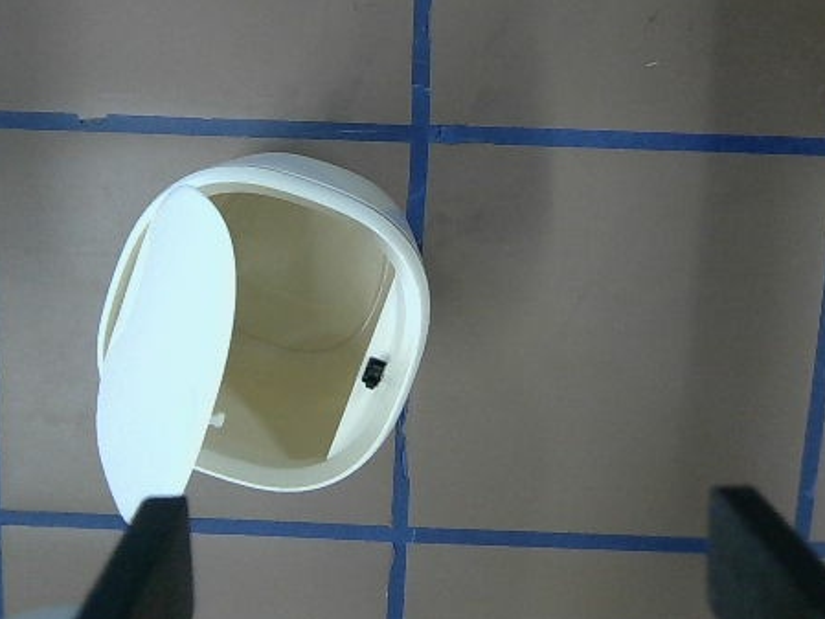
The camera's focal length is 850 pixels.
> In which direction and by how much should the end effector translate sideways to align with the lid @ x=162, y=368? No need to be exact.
It comes to 9 centimeters to the left.
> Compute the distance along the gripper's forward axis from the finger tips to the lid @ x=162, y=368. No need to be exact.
The lid @ x=162, y=368: 14 centimeters.
